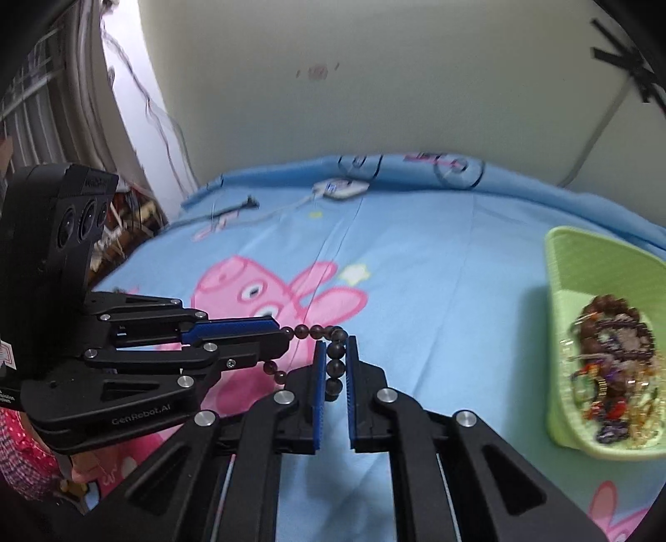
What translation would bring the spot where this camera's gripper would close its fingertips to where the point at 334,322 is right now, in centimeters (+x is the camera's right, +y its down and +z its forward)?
(-0.1, -0.7, 6.9)

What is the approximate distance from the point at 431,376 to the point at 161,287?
36.5 centimetres

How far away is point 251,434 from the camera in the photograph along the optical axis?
0.196 feet

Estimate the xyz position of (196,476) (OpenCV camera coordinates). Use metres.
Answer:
(-0.034, 0.047, 0.042)

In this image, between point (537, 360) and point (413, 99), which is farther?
point (413, 99)

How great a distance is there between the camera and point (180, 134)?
0.579 m

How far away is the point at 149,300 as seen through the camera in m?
0.137

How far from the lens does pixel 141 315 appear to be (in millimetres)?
116

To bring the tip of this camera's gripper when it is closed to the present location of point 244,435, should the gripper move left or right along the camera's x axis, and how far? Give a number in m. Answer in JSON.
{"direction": "left", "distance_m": 0.026}

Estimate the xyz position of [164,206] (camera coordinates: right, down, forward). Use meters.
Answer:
(-0.537, -0.247, 0.650)

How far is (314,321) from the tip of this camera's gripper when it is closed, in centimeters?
7.7

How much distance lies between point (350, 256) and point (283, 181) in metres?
0.305

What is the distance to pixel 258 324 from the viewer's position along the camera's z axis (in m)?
0.143

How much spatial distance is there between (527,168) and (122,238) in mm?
1002

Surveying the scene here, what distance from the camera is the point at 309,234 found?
0.312m

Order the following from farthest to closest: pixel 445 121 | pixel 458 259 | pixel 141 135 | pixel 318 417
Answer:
pixel 141 135 > pixel 445 121 > pixel 458 259 > pixel 318 417

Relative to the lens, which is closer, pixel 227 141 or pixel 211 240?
pixel 211 240

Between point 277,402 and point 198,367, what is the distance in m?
0.048

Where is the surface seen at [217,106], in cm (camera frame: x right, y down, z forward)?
(-27.7, -41.8, 44.5)

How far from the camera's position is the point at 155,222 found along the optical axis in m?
0.651

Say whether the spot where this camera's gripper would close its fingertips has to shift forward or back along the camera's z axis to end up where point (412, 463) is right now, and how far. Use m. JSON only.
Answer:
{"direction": "back", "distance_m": 0.080}

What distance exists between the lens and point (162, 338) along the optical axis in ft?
0.405

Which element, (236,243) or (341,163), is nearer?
(236,243)

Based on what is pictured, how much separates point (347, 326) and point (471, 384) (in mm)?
99

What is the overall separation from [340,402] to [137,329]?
13.1 centimetres

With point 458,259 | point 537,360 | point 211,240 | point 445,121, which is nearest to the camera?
point 537,360

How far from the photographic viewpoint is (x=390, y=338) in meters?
0.175
